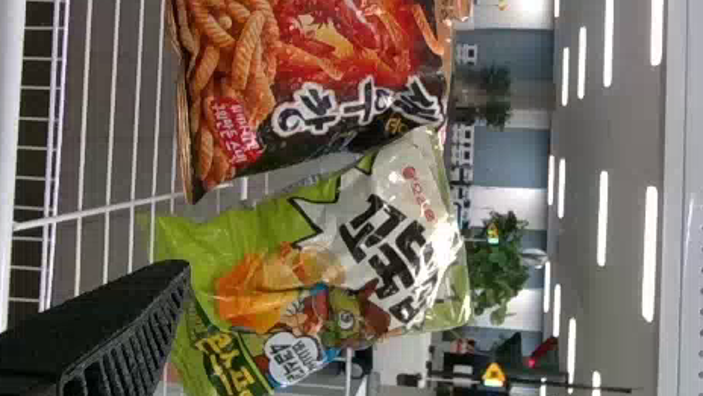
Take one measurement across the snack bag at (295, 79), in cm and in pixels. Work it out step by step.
Real size ~ 18.5 cm
Opposite edges: (180, 78), (448, 81)
Size in pixels = sqrt((448 - 180)**2 + (81 - 78)**2) = 268 px
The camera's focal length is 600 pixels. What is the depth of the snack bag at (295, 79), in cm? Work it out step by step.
Distance from the camera = focal length * real size / size in pixels = 600 * 18.5 / 268 = 41.4 cm
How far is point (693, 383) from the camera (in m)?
0.452
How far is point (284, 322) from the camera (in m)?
0.410
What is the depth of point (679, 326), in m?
0.454
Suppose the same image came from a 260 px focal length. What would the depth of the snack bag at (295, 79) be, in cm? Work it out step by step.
Distance from the camera = focal length * real size / size in pixels = 260 * 18.5 / 268 = 17.9 cm
